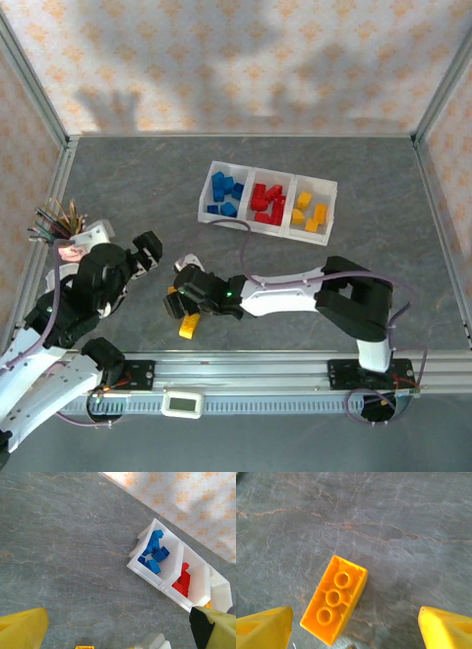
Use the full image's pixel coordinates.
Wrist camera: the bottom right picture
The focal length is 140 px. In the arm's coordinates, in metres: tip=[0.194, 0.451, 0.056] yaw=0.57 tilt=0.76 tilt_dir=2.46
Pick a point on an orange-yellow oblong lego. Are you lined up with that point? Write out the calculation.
Orange-yellow oblong lego: at (334, 599)
Where the gripper would land if lowered straight down: (367, 609)
Error right in the picture ~ -0.023 m
Error up in the picture ~ 0.008 m
Picture right, in the arm's axes = (cos(yaw), sin(yaw)) = (cos(0.57), sin(0.57)) = (0.842, 0.540)
Picture up, in the arm's axes = (-sin(yaw), cos(yaw)) = (-0.540, 0.842)
Move = error right * picture right + error up * picture up = -0.023 * (0.842, 0.540) + 0.008 * (-0.540, 0.842) = (-0.024, -0.006) m
Target = tip + move = (0.194, 0.451) + (-0.024, -0.006) = (0.170, 0.445) m
Distance to move = sqrt((-0.024)**2 + (-0.006)**2) = 0.025 m
Lined up (within 0.02 m)? 0.025 >= 0.02, so no
